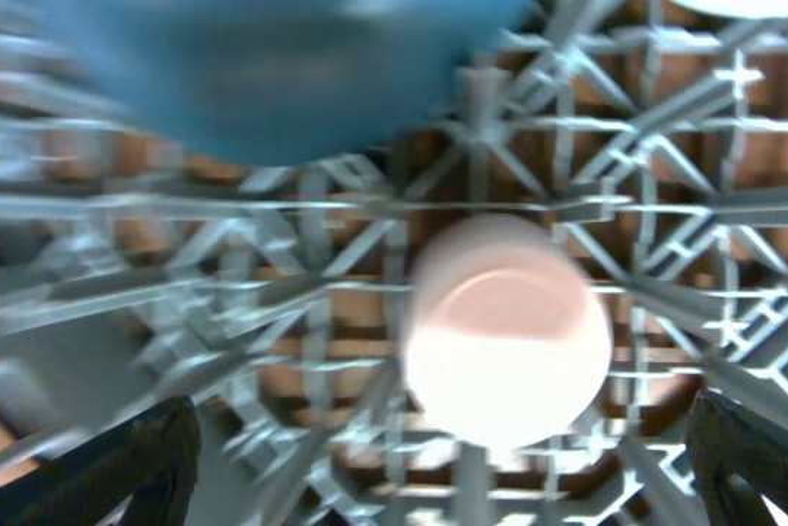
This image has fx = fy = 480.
the white cup @ (508,330) lateral side relative to the gripper: right
remaining stroke from the jaw tips to the white cup @ (508,330): 4.4 cm
